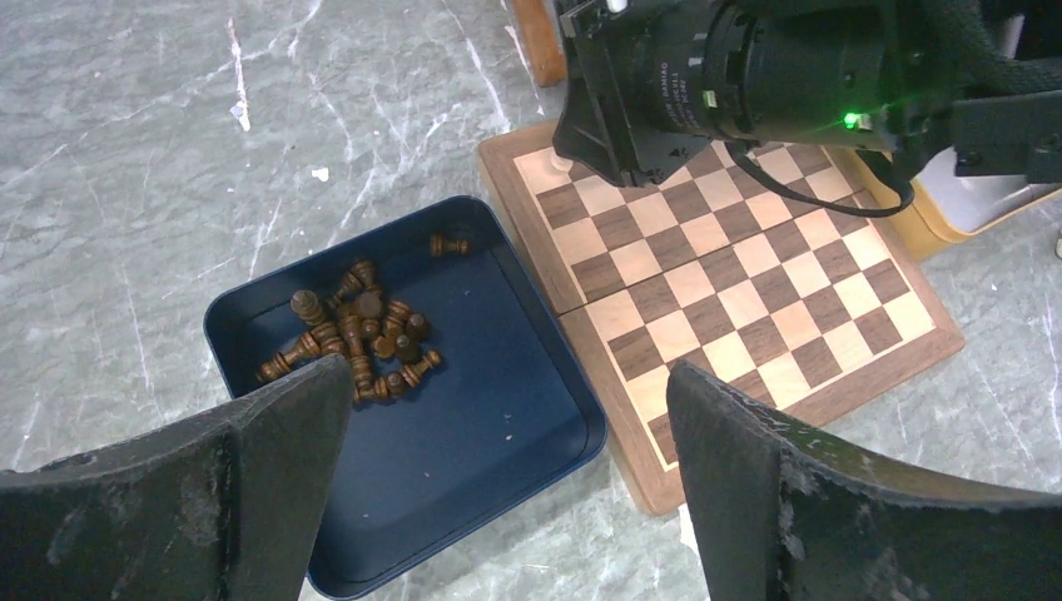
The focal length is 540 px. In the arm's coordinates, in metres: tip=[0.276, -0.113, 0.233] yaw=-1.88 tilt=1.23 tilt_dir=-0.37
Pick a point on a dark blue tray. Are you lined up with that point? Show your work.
Dark blue tray: at (455, 451)
Spot straight below the gripper: (467, 440)
Error right in the picture ≈ -0.007 m
Error up in the picture ≈ -0.007 m
Picture right, in the arm's axes = (cos(yaw), sin(yaw)) = (cos(-1.88), sin(-1.88)) = (-0.304, -0.953)
Picture up, in the arm's axes = (-sin(yaw), cos(yaw)) = (0.953, -0.304)
Move = error right · picture right + error up · picture up = -0.007 · (-0.304, -0.953) + (-0.007) · (0.953, -0.304) = (-0.005, 0.009) m
Goal = tip + move = (0.276, -0.113) + (-0.005, 0.009) = (0.271, -0.104) m
Length of the move = √((-0.005)² + 0.009²) = 0.010 m
Lined up (within 0.02 m)? 0.010 < 0.02, so yes
